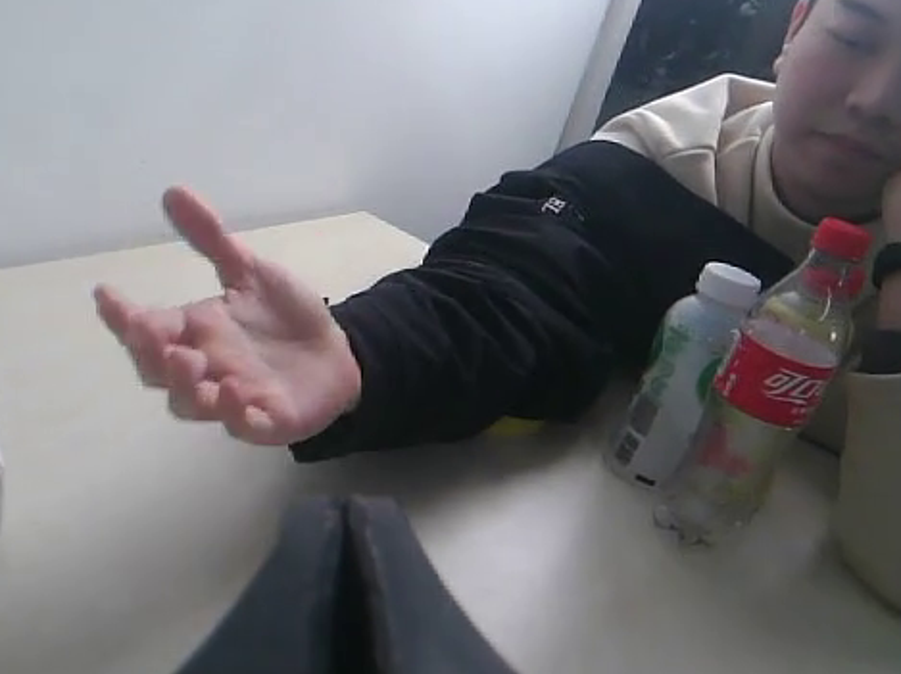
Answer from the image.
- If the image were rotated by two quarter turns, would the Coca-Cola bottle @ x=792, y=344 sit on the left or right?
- Left.
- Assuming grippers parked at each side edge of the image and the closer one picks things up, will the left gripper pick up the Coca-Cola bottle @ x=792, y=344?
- No.
